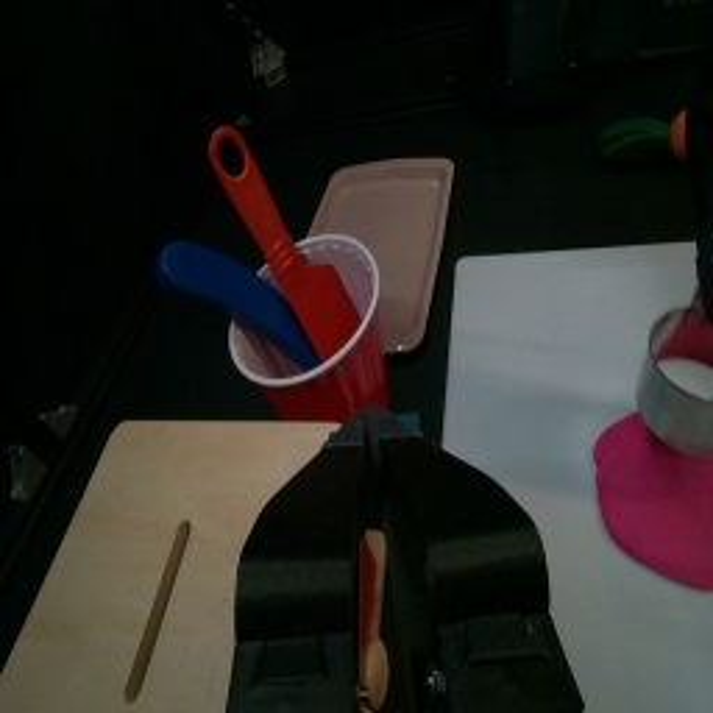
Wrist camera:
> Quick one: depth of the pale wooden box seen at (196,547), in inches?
7.9
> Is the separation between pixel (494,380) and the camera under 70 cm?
yes
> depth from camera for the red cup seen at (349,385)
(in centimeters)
25.7
